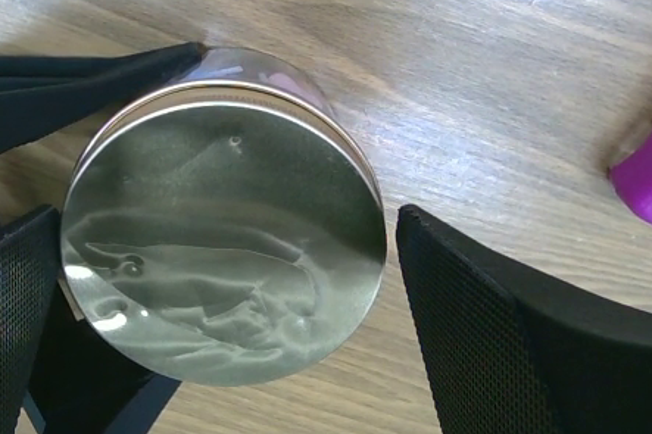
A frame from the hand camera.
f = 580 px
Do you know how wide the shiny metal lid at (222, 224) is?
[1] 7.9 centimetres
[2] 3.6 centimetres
[1]
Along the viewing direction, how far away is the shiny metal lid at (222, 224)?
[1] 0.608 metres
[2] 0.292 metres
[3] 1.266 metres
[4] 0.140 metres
[4]
